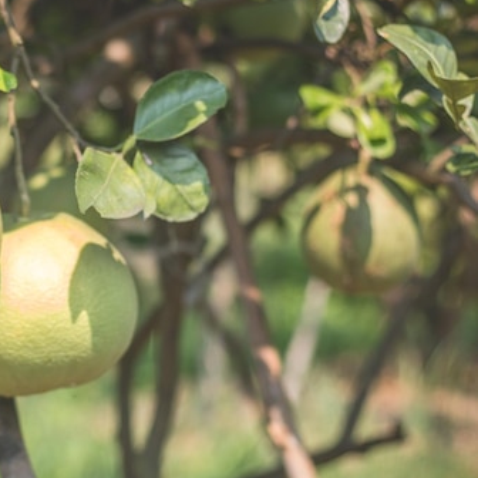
Please report the distance between the lens and the green leaf seen at (x=178, y=104). Report lengths in cm. Answer in JSON.
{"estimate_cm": 109.8}

Find the distance between the spot at (x=115, y=333) and the camera. Report lengths in cm. Answer in JSON.
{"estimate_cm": 112.3}

Checking: how far is the spot at (x=162, y=164) from my camera right now? Report lengths in cm. Answer in JSON.
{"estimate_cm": 108.5}

Judge whether the spot at (x=369, y=258) lies more than 100 cm away from the camera. Answer in JSON.
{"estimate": true}

Length of the straight line joining the spot at (x=369, y=258) and the green leaf seen at (x=178, y=104)? Report lengths in cm. Answer in JSON.
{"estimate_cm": 38.1}

